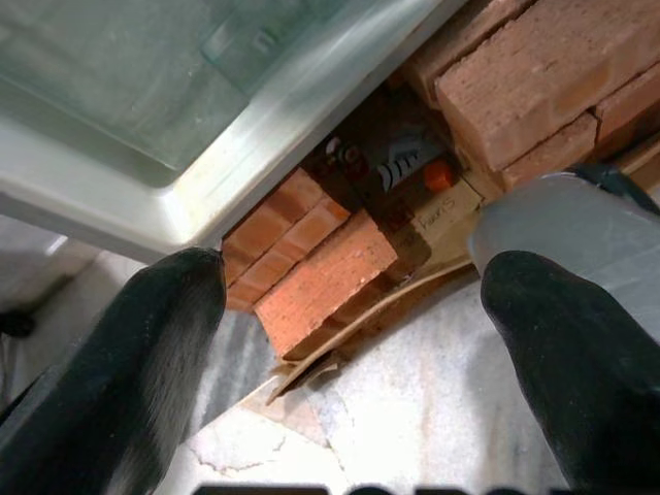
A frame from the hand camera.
The surface at [581, 85] appears at a camera distance of 35 centimeters.
Along the camera's viewing axis, the bricks at [331, 279] is 53 centimeters out.
Comparing how far the surface at [233, 274] and the surface at [95, 24] are from the camera, the farther is the surface at [233, 274].
Measured from the camera, the surface at [270, 422] is 58 centimeters away.
Comparing the surface at [252, 330] with the surface at [581, 418], the object at greater depth is the surface at [252, 330].
Measured in 3D, the distance from the bricks at [331, 279] to the surface at [252, 330] is 20 centimeters.
